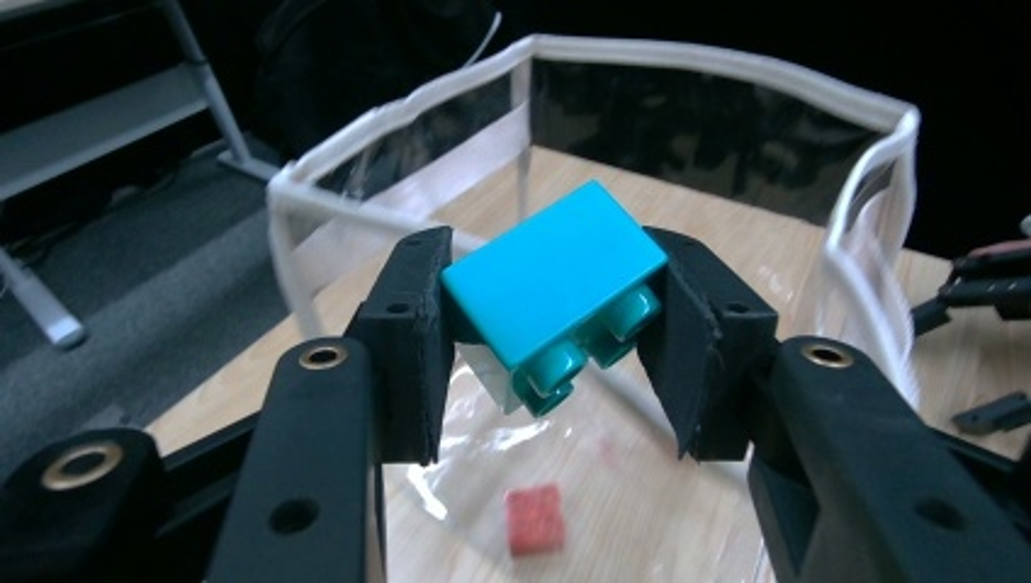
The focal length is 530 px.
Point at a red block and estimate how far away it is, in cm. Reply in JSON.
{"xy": [536, 521], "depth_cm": 29.5}
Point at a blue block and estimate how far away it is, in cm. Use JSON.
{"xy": [553, 297], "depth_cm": 9.4}
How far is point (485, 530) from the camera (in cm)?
31.4
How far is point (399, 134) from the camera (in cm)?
27.2
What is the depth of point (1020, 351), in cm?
37.8
